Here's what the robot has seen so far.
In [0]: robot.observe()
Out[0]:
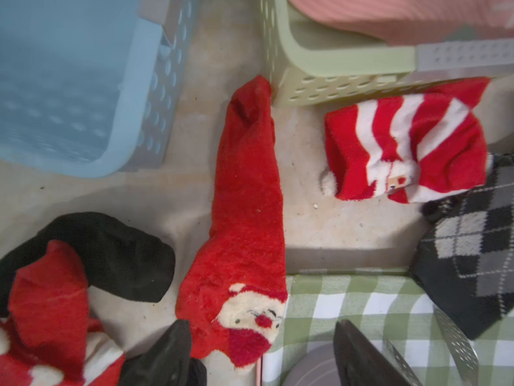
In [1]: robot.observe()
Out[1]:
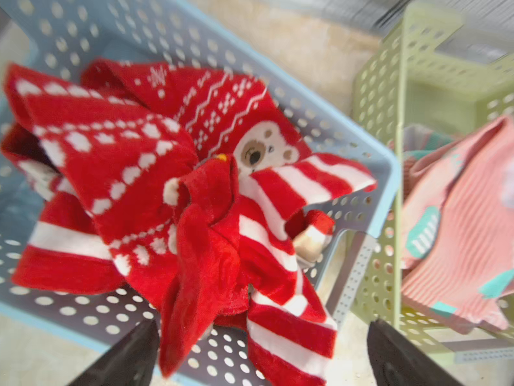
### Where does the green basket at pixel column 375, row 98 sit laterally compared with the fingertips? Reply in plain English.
For the green basket at pixel column 375, row 98: 12.1 centimetres to the right.

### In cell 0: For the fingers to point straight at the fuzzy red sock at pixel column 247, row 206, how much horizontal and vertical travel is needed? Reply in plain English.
The offset is 0.6 centimetres to the left and 1.9 centimetres up.

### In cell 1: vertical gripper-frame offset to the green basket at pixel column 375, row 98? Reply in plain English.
Go 7.8 centimetres up.

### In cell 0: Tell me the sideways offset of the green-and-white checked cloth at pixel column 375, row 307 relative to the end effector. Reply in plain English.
10.2 centimetres to the right.

